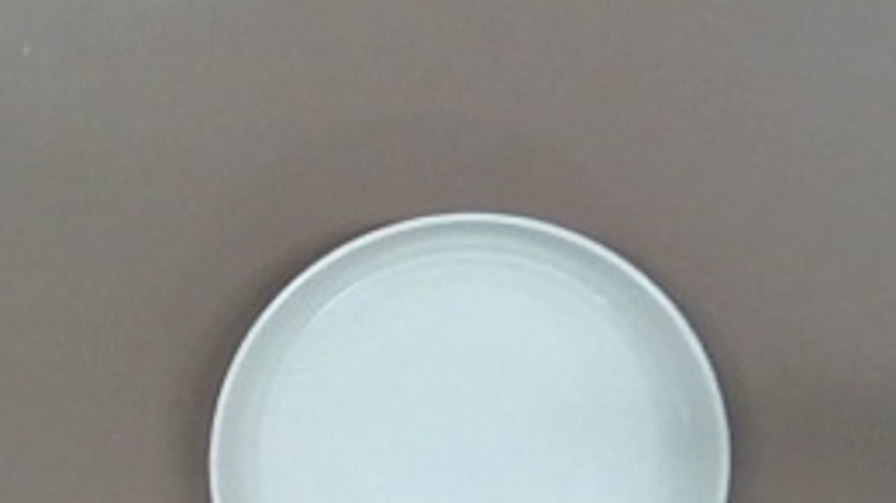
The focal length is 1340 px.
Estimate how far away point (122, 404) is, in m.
0.529
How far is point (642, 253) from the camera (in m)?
0.518
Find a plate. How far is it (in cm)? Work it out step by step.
Position in the image: (470, 418)
Opposite edges: (211, 463), (728, 463)
Span in the image = 728 - 211 = 517 px
Physical span ≈ 19.9 cm
Depth = focal length · physical span / span in the image = 1340 · 19.9 / 517 = 51.6 cm
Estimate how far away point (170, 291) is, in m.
0.519
